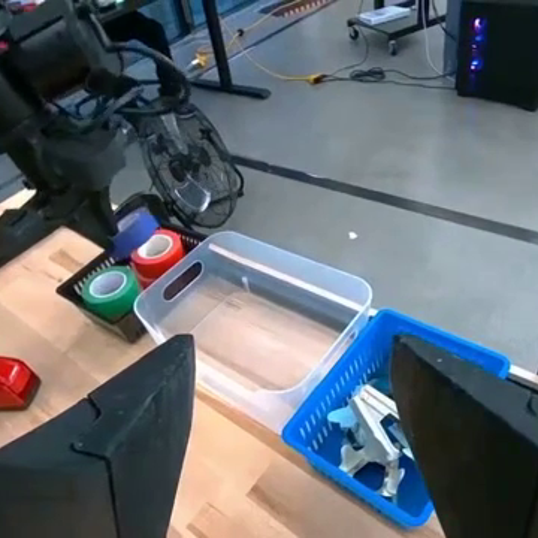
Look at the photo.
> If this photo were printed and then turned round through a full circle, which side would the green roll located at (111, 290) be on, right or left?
left
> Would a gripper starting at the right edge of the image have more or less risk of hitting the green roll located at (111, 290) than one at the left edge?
less
